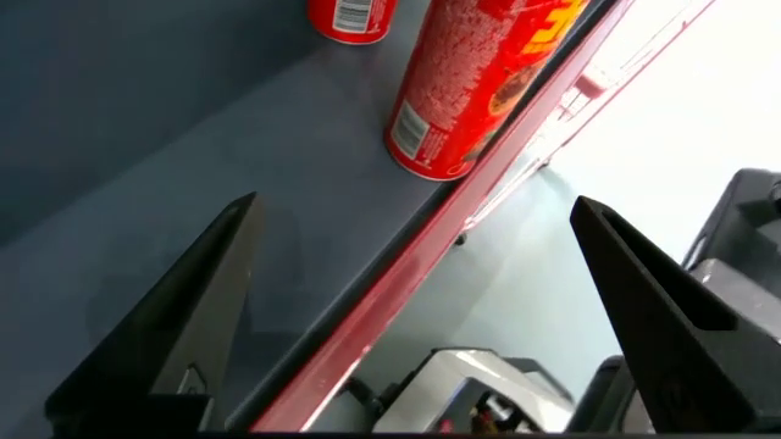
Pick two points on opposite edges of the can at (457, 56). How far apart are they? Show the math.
Actual span ≈ 6.4 cm
Edge pixels: (421, 31), (519, 99)
Span in pixels = √((519 − 421)² + (99 − 31)²) = 119 px
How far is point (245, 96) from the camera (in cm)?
26.5
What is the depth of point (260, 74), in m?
0.277
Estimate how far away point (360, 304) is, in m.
0.221
